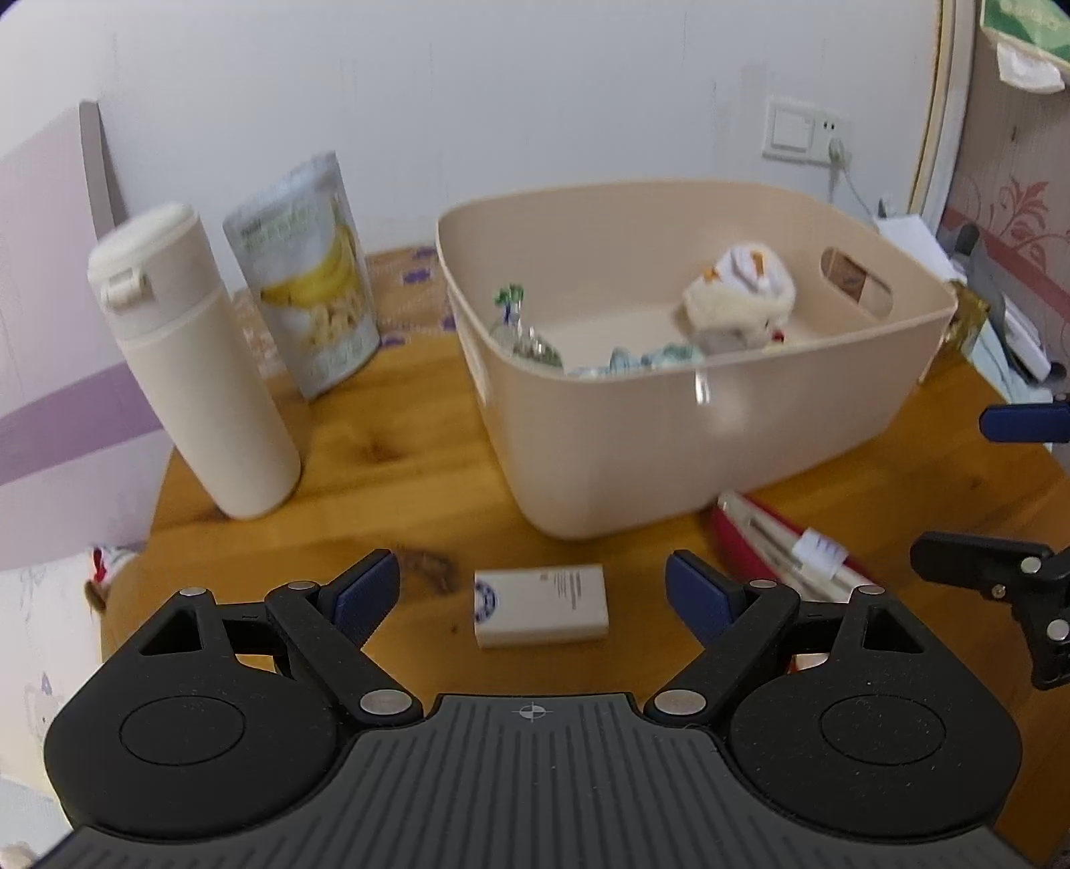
Which way should the beige plastic storage bin located at (703, 428) be pushed to move it toward the nearest side edge of the photo, right or left?
A: right
B: left
Answer: A
If you ran np.fliplr on the photo, which side would the beige plastic storage bin located at (703, 428) appear on, right or left?
A: left
B: right
Answer: A
A puck slides from the white plush toy horizontally toward the left border of the image. Will it go over the image's central vertical line?
A: yes
B: no
Answer: A
